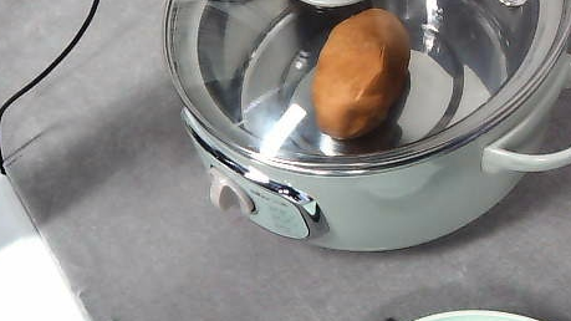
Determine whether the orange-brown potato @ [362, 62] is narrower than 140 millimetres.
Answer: yes
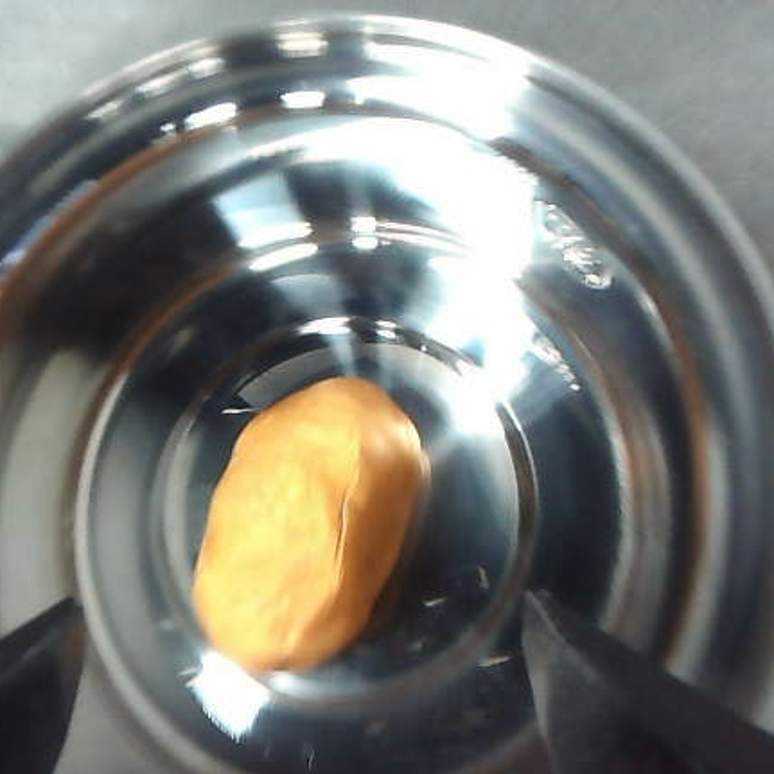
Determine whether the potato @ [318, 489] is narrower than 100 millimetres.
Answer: yes
